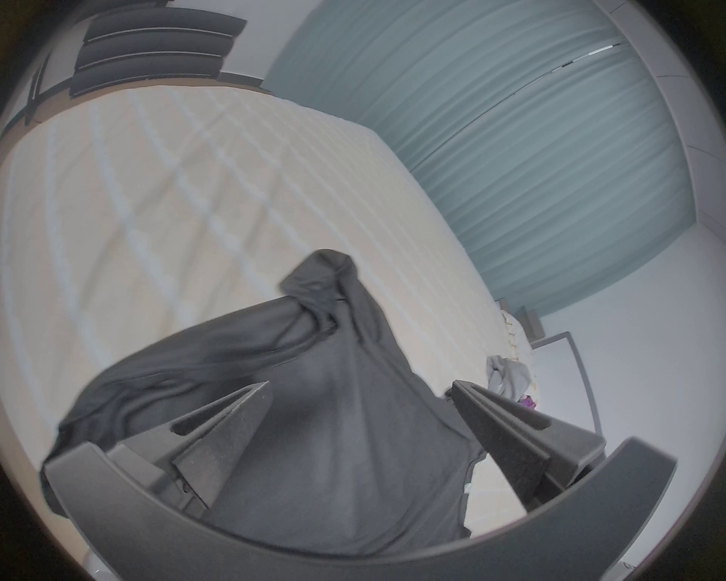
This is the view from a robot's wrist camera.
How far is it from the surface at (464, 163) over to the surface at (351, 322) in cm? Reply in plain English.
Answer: The direct distance between the surface at (464, 163) and the surface at (351, 322) works out to 140.9 centimeters.
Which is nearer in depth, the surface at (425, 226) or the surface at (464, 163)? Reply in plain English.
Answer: In the comparison between the surface at (425, 226) and the surface at (464, 163), the closer to the camera is the surface at (425, 226).
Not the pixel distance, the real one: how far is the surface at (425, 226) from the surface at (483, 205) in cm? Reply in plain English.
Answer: A string stretched from the surface at (425, 226) to the surface at (483, 205) would measure 87.9 centimeters.
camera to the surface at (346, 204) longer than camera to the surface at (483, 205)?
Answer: No.
